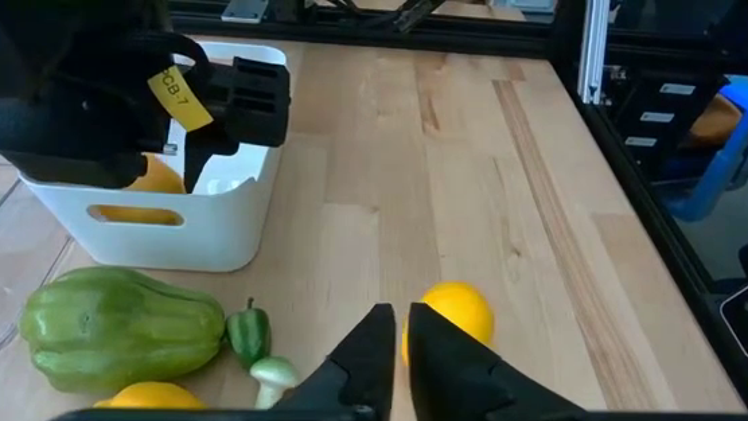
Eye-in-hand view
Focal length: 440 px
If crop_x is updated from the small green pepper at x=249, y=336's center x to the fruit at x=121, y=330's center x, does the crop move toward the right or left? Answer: left
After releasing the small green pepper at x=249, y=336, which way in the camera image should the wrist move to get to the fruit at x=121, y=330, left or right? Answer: left
